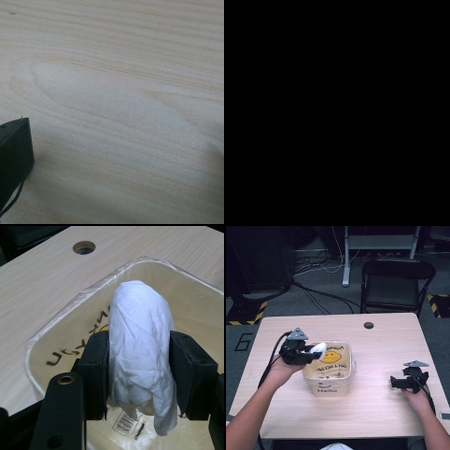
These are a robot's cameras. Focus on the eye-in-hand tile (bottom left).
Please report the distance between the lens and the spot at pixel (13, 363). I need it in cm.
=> 30.2 cm
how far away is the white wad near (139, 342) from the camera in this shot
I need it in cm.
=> 9.0 cm
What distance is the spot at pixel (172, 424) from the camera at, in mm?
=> 90 mm
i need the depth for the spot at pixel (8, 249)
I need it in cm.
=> 89.1 cm
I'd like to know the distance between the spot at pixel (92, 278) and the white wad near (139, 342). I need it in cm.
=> 33.1 cm
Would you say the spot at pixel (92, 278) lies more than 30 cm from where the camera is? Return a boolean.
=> true
